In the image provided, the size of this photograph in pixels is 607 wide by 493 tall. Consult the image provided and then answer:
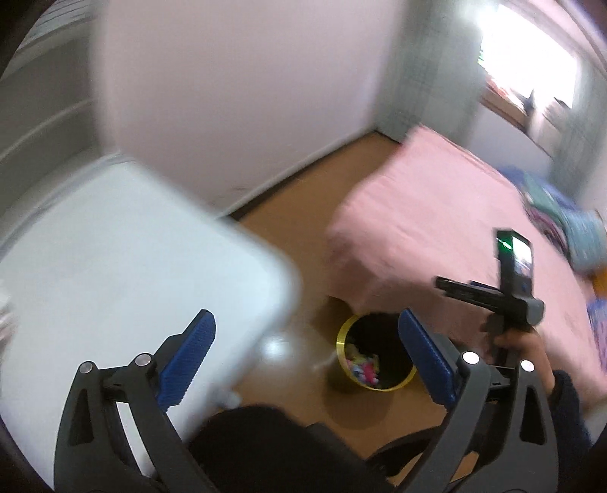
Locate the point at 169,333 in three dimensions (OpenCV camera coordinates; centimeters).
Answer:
(-10.4, 6.7, 15.0)

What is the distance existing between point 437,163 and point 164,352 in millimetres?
1528

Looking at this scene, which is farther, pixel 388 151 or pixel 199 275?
pixel 388 151

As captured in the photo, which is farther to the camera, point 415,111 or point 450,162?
point 415,111

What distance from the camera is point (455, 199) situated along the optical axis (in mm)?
915

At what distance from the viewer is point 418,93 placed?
198.5cm

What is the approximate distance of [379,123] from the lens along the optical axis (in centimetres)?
248.4

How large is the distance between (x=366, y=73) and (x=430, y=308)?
1822 mm

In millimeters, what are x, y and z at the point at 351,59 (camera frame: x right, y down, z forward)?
(318, -1276, 1184)

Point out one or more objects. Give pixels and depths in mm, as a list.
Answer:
- white table (114, 266): 175 mm

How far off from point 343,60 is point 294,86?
52.4 centimetres

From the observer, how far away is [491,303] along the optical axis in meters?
0.21

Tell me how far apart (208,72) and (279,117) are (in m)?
0.51

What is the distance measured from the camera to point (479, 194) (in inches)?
42.20

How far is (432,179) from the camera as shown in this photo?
998mm

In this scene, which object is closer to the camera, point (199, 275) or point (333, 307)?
point (199, 275)

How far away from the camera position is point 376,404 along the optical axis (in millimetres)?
670

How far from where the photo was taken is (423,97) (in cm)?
198.3
